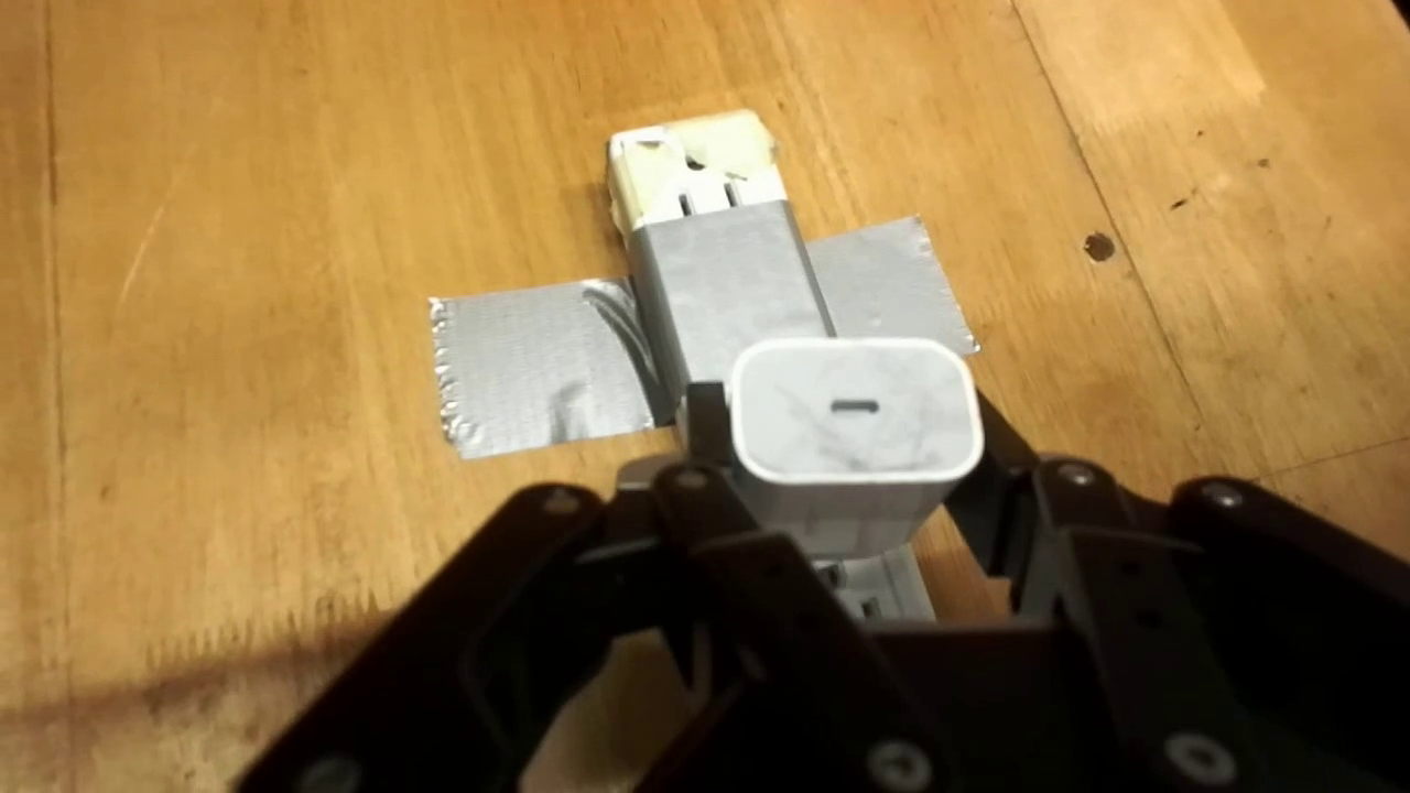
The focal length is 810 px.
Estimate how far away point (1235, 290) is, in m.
0.257
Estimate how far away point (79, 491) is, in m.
0.208
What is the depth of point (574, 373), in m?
0.229
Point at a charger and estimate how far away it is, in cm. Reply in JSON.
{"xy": [857, 449], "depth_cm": 14.0}
